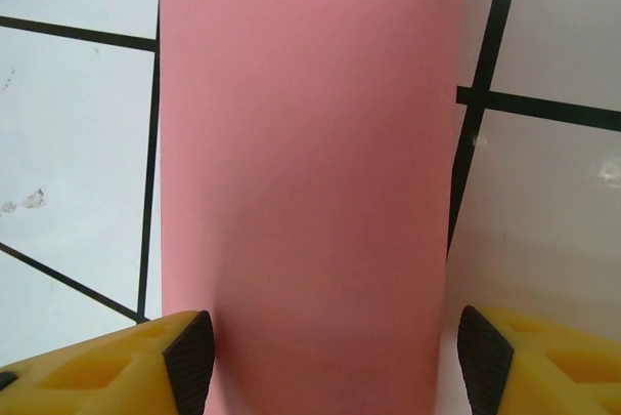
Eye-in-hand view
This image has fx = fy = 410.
wrist view, how much up or down to line the jaws with the pink paper sheet at (x=310, y=42), in meters? Answer: up: 0.060
Looking at this frame, how far are the fingertips from the small scuff at (x=35, y=201), in meters? Digits only. Answer: 0.151
How far is the pink paper sheet at (x=310, y=42) laterally from where the fingertips are, in meters? Answer: left: 0.006
How far to go forward till I'm level with the pink paper sheet at (x=310, y=42), in meters? Digits only. Answer: 0.022
